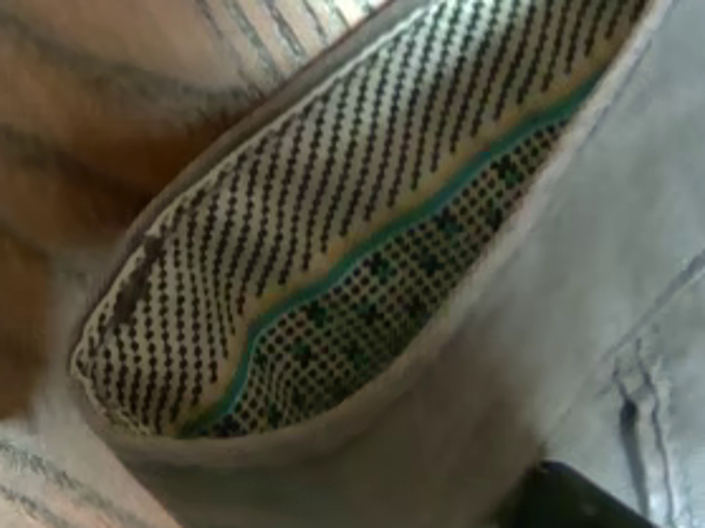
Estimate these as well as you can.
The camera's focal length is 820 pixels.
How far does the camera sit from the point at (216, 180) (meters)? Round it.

0.09 m.

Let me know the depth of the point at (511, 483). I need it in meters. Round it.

0.09 m.

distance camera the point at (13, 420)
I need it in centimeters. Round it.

11 cm.

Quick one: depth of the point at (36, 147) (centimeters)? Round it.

9 cm.

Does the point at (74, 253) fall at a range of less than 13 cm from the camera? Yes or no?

Yes.

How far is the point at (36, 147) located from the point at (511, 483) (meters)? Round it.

0.07 m.

